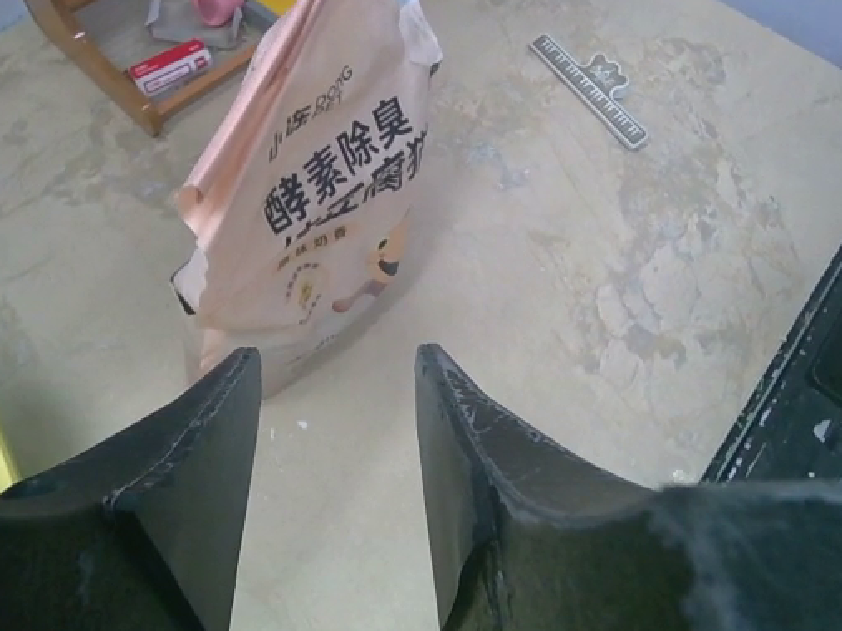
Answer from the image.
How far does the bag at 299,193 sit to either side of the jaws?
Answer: left 0.025 m
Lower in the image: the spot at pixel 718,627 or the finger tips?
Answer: the spot at pixel 718,627
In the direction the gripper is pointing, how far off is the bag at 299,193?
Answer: 0.145 m
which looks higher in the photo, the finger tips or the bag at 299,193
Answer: the bag at 299,193
